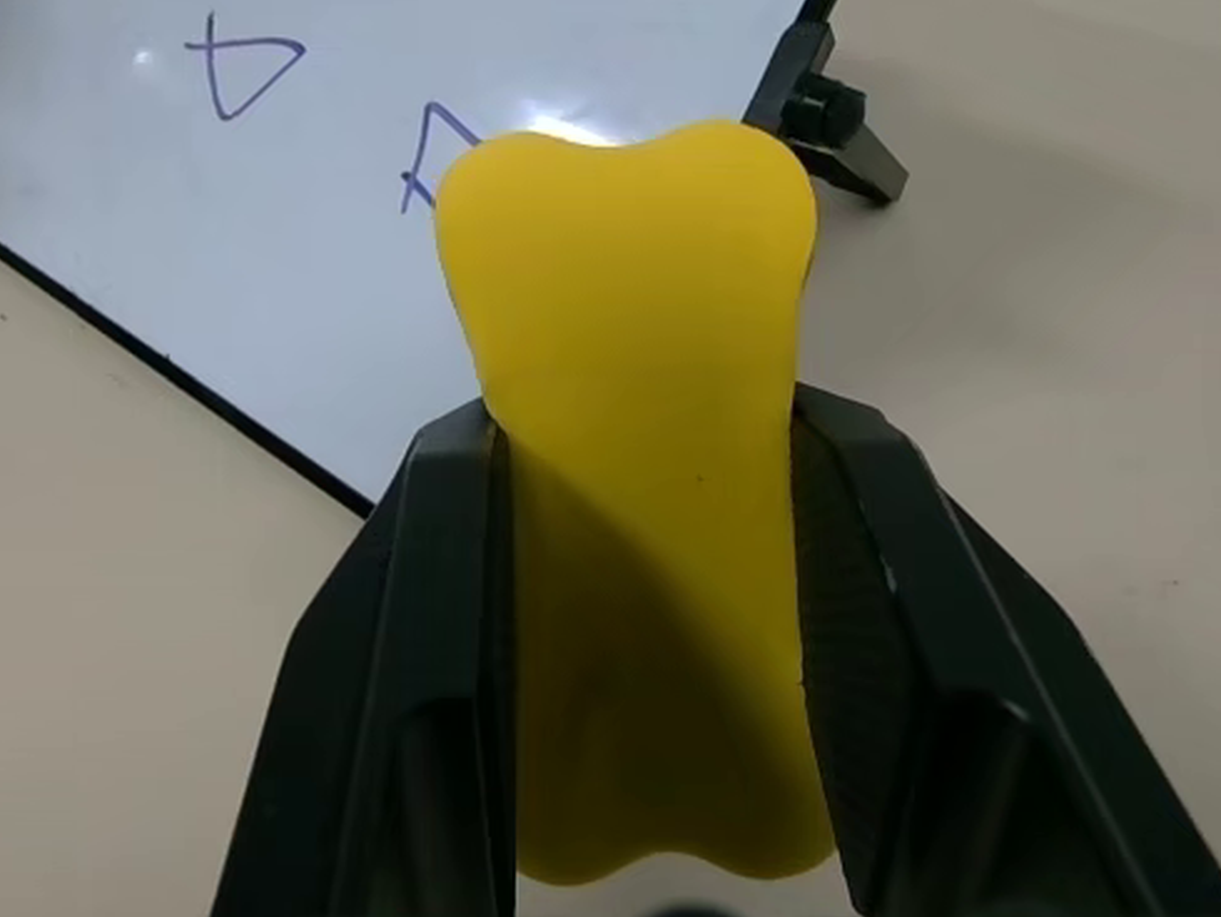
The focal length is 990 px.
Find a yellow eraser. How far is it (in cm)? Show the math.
Pixel: (636, 462)
Endpoints: (624, 145), (644, 855)
Span in pixels = √((644 − 624)² + (855 − 145)²) = 710 px
Actual span ≈ 6.5 cm
Depth = focal length × actual span ÷ span in pixels = 990 × 6.5 ÷ 710 = 9.1 cm
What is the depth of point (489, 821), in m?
0.066
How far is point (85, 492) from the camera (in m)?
0.241
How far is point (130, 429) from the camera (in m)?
0.255
